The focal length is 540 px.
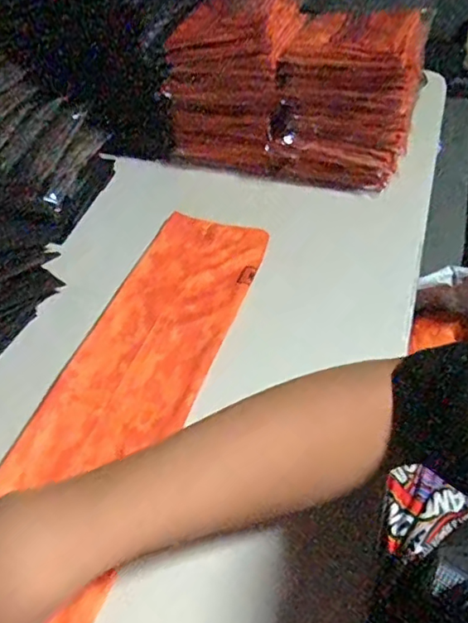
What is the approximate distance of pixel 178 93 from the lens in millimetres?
636

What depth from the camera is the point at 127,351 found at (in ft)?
1.567

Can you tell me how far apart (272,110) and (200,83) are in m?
0.089

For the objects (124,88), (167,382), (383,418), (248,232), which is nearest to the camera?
(383,418)

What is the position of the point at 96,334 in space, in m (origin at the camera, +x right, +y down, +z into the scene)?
(-0.126, 0.021, 0.487)

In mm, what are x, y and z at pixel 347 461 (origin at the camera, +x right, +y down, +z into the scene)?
(67, 88, 314)

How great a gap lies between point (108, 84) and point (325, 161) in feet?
0.880

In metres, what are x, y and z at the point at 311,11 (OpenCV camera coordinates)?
(0.089, -0.344, 0.636)

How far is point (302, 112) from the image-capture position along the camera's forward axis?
596mm

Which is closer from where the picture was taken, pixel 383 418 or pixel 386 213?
pixel 383 418

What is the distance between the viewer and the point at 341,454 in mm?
314

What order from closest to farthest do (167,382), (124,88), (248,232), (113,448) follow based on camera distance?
(113,448)
(167,382)
(248,232)
(124,88)

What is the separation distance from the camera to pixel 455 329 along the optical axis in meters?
0.988

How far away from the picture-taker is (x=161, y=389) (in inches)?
17.64

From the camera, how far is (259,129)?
0.629 metres

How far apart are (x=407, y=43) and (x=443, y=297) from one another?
1.786ft

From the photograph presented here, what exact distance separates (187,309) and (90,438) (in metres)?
0.159

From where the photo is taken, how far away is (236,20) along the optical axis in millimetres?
588

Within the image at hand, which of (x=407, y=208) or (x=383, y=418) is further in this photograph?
(x=407, y=208)

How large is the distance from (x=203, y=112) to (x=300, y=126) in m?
0.118

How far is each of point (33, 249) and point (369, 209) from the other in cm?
38.7

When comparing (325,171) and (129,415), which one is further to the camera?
(325,171)

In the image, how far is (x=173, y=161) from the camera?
67.8 cm
